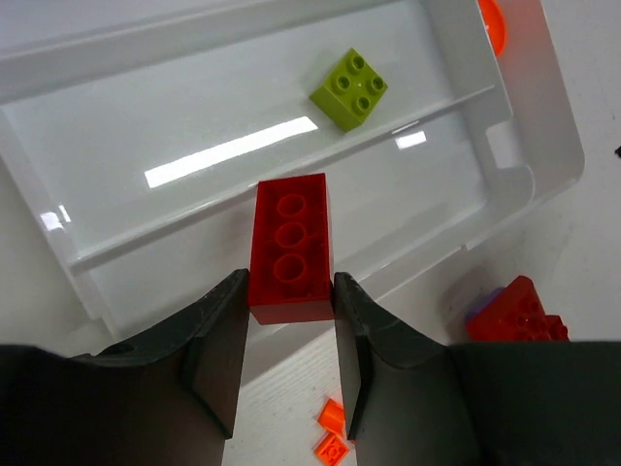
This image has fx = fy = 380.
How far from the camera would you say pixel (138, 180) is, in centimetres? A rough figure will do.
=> 19 centimetres
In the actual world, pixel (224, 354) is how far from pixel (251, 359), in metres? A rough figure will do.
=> 0.11 metres
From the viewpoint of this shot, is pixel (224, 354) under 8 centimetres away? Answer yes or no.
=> no
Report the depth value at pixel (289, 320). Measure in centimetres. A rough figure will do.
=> 15 centimetres
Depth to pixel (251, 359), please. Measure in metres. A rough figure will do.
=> 0.21 metres
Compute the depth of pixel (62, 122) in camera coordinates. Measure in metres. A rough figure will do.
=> 0.17 metres
